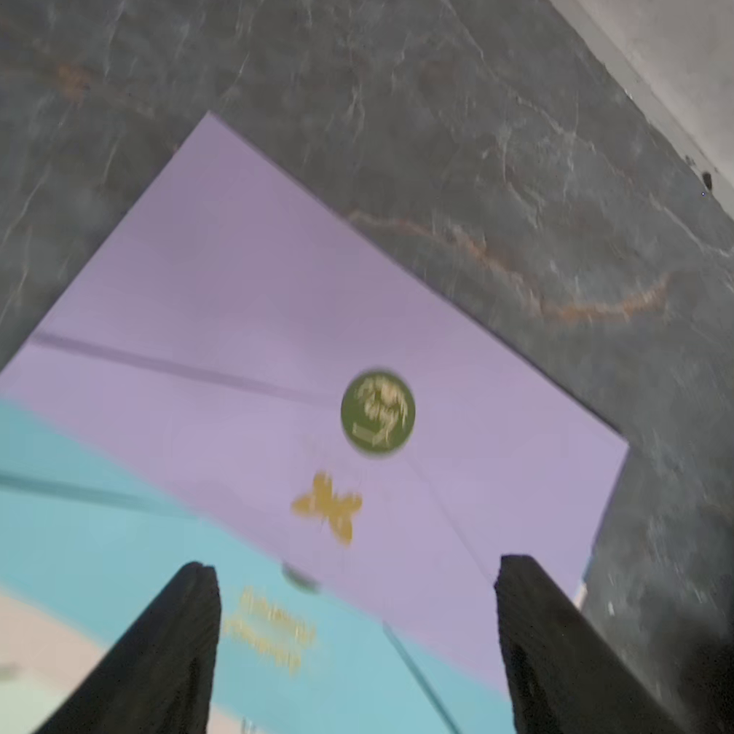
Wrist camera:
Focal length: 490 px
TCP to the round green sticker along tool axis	9.1 centimeters
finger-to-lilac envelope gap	10.3 centimeters
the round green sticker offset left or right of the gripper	right by 0.8 centimeters
